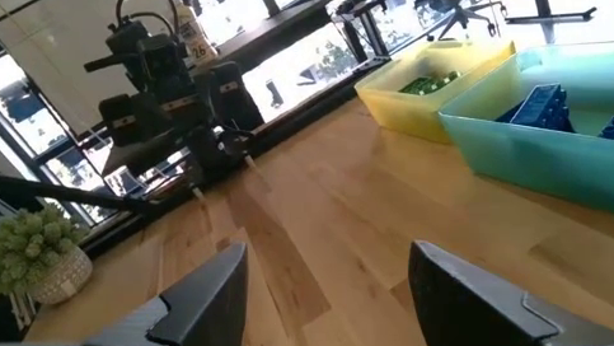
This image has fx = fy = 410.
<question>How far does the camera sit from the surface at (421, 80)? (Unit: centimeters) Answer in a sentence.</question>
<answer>The depth of the surface at (421, 80) is 62.1cm.</answer>
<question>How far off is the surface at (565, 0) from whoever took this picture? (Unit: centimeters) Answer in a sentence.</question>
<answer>The depth of the surface at (565, 0) is 327.8cm.</answer>
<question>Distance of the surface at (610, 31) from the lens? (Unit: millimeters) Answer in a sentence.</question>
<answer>The surface at (610, 31) has a depth from the camera of 2508mm.</answer>
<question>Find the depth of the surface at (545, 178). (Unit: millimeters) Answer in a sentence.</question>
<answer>The camera sees the surface at (545, 178) at a depth of 320mm.</answer>
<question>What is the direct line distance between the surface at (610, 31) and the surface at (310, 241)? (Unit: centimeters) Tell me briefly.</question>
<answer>Straight-line distance, the surface at (610, 31) to the surface at (310, 241): 288.9cm.</answer>
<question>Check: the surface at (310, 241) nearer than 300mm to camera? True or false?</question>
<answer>false</answer>
